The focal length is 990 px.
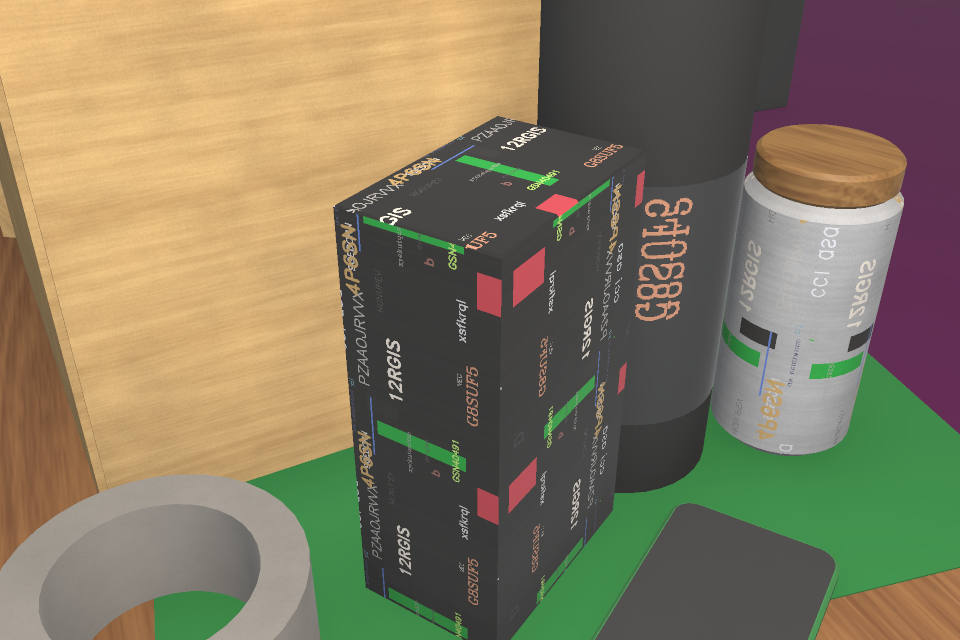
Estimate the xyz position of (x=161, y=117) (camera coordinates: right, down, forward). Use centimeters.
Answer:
(-11.9, -7.5, 37.0)

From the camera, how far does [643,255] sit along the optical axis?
39.6cm

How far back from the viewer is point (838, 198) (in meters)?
0.41

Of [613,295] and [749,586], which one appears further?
[749,586]

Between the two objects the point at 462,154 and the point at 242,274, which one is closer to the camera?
the point at 462,154

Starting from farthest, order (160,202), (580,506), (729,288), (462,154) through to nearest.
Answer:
1. (729,288)
2. (580,506)
3. (160,202)
4. (462,154)

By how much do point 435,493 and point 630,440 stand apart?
12.2 centimetres

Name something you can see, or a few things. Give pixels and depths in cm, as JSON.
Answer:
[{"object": "jar", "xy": [805, 285], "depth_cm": 43.0}]

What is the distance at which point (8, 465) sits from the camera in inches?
18.90

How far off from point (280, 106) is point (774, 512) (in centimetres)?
28.0

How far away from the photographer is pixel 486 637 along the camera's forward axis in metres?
0.38

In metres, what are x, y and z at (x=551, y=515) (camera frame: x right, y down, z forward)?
(0.028, 0.076, 0.387)

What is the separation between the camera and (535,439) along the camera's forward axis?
351mm

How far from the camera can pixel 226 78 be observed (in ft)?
1.23

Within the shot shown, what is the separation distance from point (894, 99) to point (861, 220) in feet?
10.40

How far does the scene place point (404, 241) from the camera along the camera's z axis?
1.014ft

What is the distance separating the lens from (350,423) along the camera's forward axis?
0.48m

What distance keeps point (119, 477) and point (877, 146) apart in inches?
14.22
